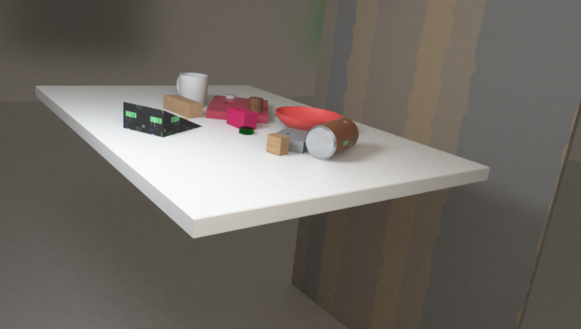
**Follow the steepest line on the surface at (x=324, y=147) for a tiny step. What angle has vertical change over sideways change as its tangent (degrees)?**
90 deg

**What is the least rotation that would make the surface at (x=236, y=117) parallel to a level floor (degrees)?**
90 deg

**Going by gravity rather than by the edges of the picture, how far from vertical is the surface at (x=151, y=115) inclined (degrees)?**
0 deg

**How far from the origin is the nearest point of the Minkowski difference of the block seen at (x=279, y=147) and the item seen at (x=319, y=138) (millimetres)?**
30 mm

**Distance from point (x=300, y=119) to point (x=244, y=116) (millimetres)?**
122 mm

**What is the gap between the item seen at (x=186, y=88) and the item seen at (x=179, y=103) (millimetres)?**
20 mm

